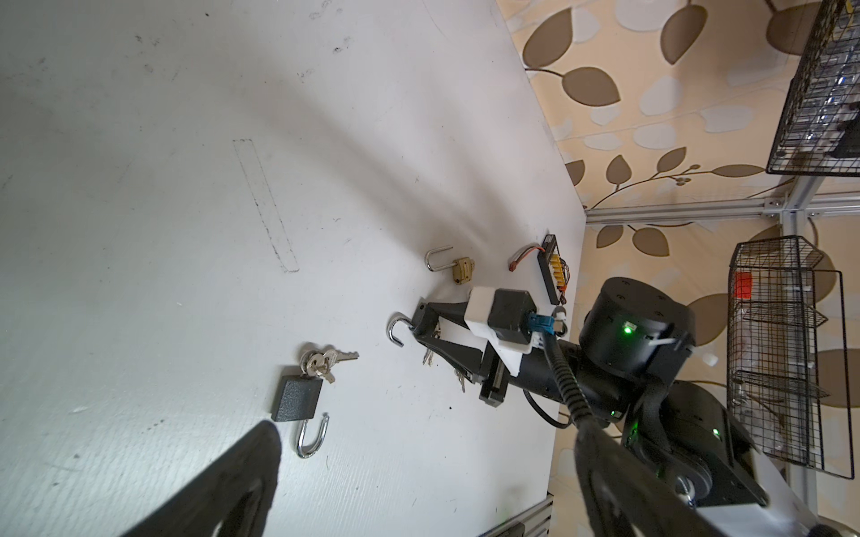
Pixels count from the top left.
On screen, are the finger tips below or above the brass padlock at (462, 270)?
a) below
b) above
a

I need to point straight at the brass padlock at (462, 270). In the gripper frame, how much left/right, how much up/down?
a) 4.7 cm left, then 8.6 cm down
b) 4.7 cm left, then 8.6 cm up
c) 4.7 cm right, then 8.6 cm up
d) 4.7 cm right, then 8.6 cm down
d

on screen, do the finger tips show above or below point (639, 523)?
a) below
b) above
b

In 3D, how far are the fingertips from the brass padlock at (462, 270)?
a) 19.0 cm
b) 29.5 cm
b

